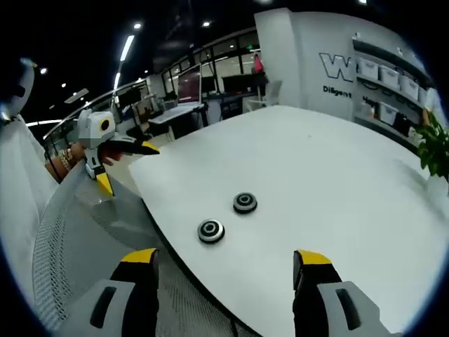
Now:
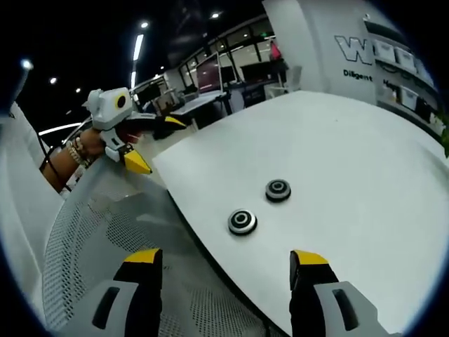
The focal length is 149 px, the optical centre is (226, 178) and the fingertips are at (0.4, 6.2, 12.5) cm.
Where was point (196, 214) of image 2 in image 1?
[168, 222]
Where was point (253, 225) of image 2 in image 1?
[221, 234]
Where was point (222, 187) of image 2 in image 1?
[193, 199]
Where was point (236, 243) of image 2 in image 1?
[205, 250]
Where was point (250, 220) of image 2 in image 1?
[218, 230]
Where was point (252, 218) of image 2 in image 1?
[219, 228]
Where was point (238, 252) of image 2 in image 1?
[208, 258]
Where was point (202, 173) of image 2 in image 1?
[175, 184]
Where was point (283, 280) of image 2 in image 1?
[254, 283]
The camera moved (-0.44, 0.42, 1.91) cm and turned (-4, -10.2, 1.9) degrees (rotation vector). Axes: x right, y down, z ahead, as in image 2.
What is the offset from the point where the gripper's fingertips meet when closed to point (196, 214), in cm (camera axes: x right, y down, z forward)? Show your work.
Match in image 1: (168, 222)
Lens distortion: small
Corrected for the turn = (168, 222) rotated by (4, 10.2, -1.9) degrees = (199, 210)
Parallax in y = 210 - 214 = -4 px, too small to triangulate
Depth by eye ≈ 26.8 cm
Right of the camera ≈ -5.7 cm
Down from the camera ≈ 6.8 cm
Offset = (right, down, depth) - fingertips = (-5.7, 6.8, 26.8) - (0.4, 6.2, 12.5) = (-6.1, 0.6, 14.3) cm
Between the fingers? no
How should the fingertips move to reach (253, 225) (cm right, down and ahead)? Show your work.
Match in image 1: (221, 234)
Lens distortion: small
Corrected for the turn = (221, 234) rotated by (4, 10.2, -1.9) degrees = (249, 223)
Parallax in x = 249 - 253 = -4 px, too small to triangulate
Depth by eye ≈ 20.4 cm
Right of the camera ≈ 3.9 cm
Down from the camera ≈ 6.9 cm
Offset = (right, down, depth) - fingertips = (3.9, 6.9, 20.4) - (0.4, 6.2, 12.5) = (3.5, 0.7, 7.9) cm
Between the fingers? no
